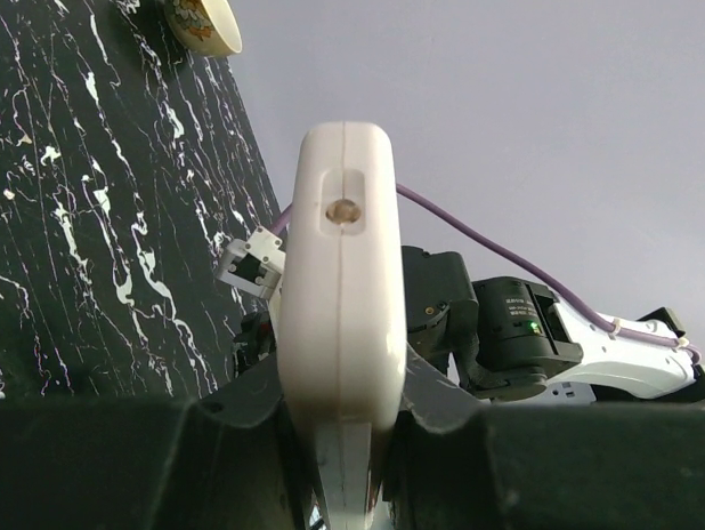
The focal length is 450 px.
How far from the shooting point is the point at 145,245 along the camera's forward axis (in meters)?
0.385

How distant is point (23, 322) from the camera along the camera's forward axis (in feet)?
0.833

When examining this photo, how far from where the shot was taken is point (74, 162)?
33.3 centimetres

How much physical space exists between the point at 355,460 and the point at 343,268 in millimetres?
33

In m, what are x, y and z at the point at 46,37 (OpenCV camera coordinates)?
(-0.240, -0.178, 0.346)

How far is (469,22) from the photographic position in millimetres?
739

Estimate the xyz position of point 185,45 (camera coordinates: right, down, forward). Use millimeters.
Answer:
(-218, -286, 578)

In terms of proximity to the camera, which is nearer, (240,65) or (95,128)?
(95,128)

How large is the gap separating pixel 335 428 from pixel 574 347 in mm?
307

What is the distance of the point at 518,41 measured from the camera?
28.76 inches

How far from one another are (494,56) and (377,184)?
781mm

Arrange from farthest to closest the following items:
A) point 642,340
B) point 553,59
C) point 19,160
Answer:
point 553,59 → point 642,340 → point 19,160

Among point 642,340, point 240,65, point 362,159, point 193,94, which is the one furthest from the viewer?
point 240,65

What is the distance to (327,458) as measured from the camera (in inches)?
2.86

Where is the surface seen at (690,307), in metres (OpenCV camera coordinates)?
(0.573, 0.073, 0.745)

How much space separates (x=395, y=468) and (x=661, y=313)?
0.466m

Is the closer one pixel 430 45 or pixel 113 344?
pixel 113 344

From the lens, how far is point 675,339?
15.91 inches

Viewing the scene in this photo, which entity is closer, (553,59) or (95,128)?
(95,128)

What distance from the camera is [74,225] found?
314 mm

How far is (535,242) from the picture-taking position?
0.771m

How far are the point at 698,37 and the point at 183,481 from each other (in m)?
0.927

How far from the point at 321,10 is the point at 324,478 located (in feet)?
2.784
